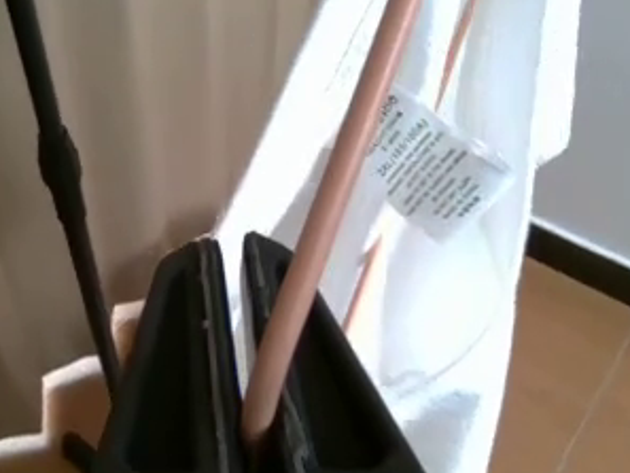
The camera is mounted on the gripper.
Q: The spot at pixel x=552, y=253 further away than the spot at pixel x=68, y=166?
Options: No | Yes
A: Yes
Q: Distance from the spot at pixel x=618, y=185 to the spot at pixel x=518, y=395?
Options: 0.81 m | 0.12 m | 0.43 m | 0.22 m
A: 0.43 m
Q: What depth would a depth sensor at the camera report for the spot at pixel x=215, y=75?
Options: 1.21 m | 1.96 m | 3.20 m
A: 1.21 m
